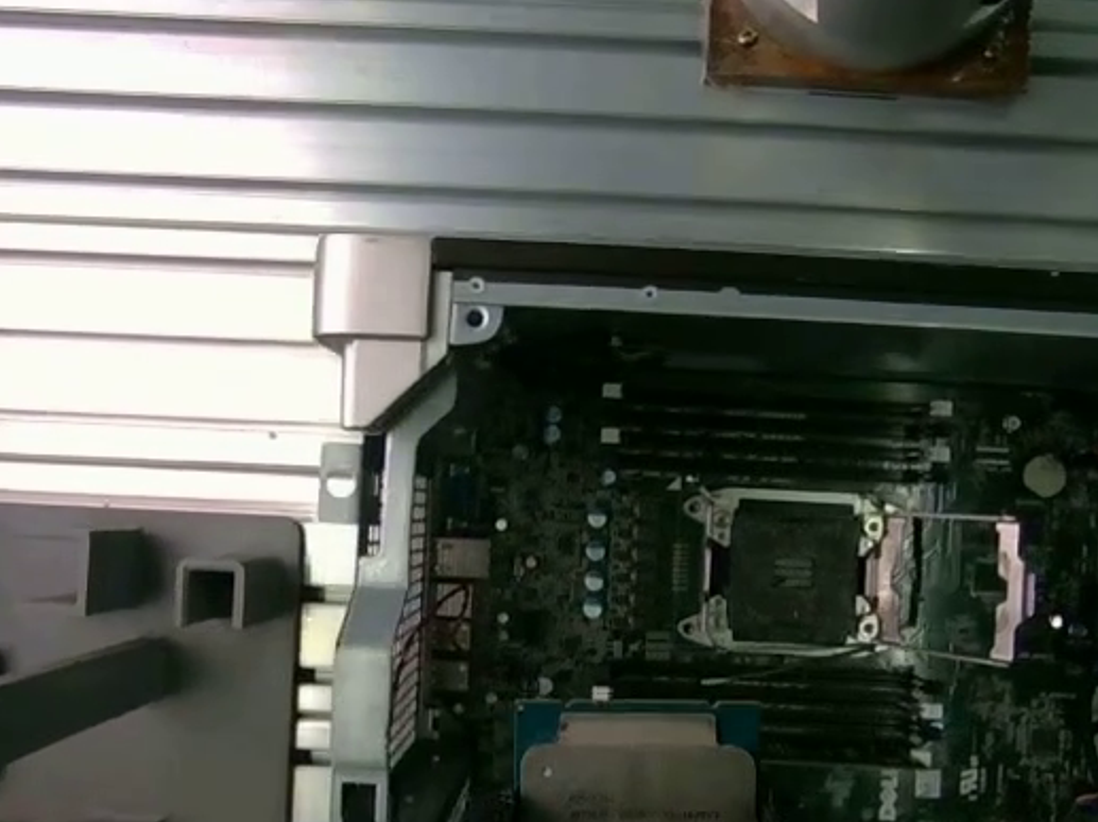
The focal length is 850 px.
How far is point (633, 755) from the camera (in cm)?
15.1
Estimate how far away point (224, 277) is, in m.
0.414
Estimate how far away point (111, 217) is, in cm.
41.4
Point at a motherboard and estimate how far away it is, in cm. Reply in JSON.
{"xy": [852, 557], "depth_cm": 38.5}
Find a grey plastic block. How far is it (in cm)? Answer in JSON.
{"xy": [238, 593], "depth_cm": 36.6}
